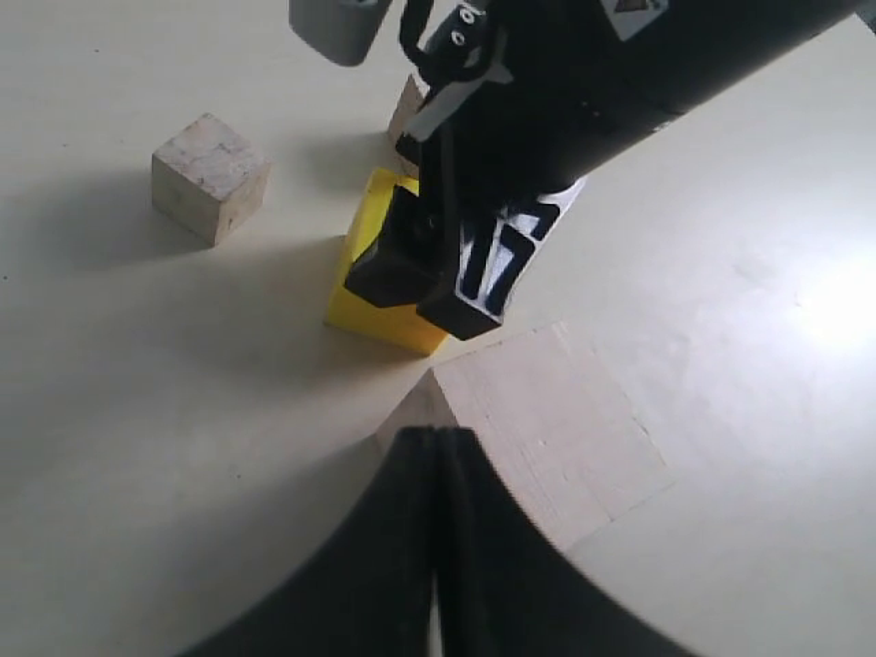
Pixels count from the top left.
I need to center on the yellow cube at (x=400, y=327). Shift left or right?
Left
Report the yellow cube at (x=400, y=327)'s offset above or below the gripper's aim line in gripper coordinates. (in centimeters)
Down by 5.9 centimeters
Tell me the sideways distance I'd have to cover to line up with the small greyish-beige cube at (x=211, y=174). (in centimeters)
Left by 10.7 centimeters
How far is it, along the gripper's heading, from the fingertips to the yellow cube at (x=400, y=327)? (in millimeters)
206 millimeters
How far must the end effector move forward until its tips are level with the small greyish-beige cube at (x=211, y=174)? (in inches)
8.5 inches
